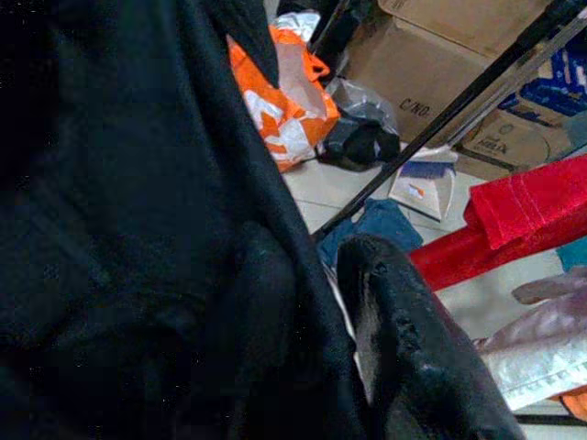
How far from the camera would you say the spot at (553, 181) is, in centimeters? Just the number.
44.7
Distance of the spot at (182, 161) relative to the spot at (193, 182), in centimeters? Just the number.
0.7
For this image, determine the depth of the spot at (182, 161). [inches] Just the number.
4.1
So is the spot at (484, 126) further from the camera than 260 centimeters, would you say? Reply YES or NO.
NO
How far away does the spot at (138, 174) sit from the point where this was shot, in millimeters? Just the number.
108
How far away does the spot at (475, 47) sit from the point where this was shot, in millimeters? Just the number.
1060
